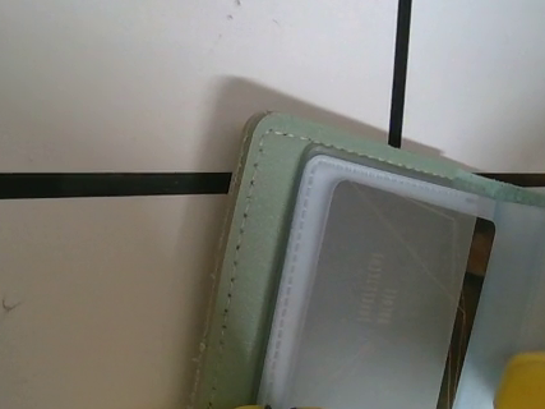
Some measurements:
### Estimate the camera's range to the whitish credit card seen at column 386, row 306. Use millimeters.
The whitish credit card seen at column 386, row 306 sits about 106 mm away.

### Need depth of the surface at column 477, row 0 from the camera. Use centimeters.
Around 12.4 cm.

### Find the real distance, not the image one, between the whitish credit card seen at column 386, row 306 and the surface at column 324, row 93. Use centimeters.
Roughly 4.6 cm in a straight line.

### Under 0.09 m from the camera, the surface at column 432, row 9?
nope

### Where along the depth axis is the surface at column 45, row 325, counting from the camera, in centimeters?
The depth is 8.2 cm.

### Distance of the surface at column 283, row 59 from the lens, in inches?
Close to 3.9 in.

